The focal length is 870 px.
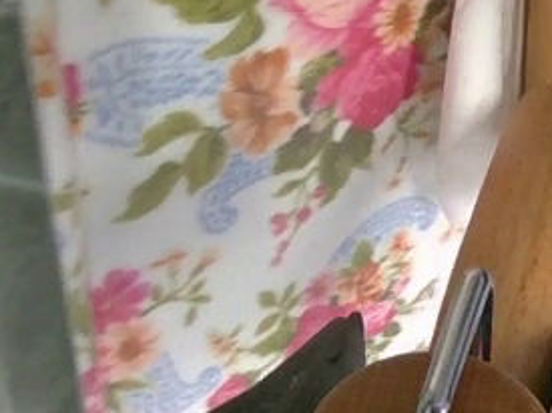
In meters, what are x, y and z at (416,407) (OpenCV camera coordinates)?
(0.017, 0.024, 0.104)

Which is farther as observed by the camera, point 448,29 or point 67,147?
point 448,29

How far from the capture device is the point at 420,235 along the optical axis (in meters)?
0.26

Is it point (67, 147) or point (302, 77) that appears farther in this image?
point (302, 77)

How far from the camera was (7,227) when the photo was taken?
0.18m

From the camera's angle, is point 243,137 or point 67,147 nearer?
point 67,147

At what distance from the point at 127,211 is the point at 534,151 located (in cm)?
8.5

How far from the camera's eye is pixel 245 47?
18.5cm

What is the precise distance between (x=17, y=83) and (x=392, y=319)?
14.6 centimetres

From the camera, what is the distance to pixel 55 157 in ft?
0.52

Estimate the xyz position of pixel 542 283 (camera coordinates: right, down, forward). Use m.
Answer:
(0.046, 0.014, 0.147)

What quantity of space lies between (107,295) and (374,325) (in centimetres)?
9.7

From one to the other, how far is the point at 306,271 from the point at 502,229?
8.7cm

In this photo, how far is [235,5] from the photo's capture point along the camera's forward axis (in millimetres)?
179

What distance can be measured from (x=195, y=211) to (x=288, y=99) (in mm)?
32

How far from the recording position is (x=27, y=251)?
0.19 m

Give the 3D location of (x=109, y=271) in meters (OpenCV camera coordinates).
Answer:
(-0.033, 0.014, 0.197)

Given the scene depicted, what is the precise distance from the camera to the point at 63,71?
155 millimetres

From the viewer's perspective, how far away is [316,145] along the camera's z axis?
21.3 cm

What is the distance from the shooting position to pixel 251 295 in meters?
0.23

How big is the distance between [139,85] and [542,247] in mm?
82
